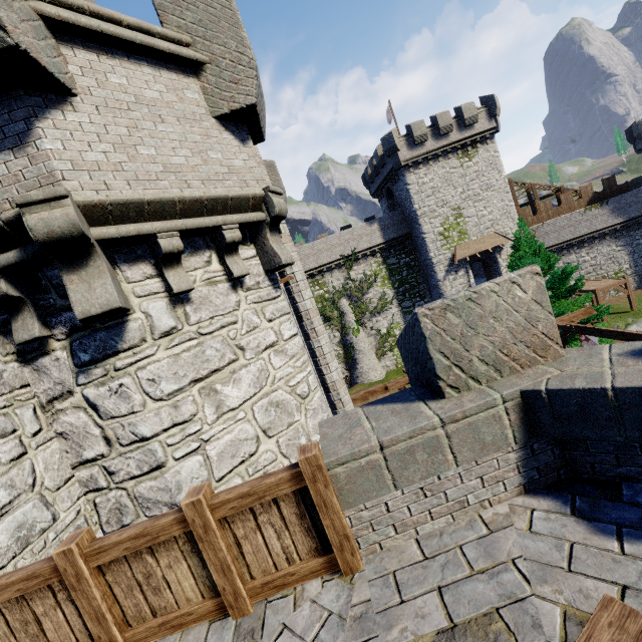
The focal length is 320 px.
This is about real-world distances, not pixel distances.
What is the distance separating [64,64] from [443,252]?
3234cm

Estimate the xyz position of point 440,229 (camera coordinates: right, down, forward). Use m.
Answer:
(11.89, -9.11, 31.84)

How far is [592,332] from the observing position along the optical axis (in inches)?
446

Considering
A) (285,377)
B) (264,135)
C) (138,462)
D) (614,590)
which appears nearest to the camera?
(614,590)

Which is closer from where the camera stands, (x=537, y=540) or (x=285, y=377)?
(x=537, y=540)

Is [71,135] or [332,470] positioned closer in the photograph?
[332,470]

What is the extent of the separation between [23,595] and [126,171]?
182 inches

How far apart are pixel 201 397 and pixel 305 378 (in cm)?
217

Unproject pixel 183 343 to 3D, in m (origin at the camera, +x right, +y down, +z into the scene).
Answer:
(-2.05, 0.34, 4.77)

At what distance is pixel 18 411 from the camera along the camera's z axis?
3.96 m

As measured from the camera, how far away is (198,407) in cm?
475

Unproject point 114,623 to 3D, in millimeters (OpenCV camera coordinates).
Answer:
(-1870, 2744, 2912)

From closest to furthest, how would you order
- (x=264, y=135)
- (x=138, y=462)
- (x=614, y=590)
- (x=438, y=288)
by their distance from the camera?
(x=614, y=590), (x=138, y=462), (x=264, y=135), (x=438, y=288)

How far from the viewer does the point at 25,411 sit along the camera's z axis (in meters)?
4.04

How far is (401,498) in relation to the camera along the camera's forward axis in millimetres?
3059

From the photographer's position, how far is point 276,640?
264 centimetres

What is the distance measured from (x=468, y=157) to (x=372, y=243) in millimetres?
12106

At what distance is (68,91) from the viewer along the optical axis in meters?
3.79

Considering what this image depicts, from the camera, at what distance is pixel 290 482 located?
2.91 metres

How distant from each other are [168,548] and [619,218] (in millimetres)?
45046

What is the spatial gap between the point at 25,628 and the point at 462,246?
35.1m

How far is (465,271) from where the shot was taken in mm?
32375

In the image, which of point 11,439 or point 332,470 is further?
point 11,439
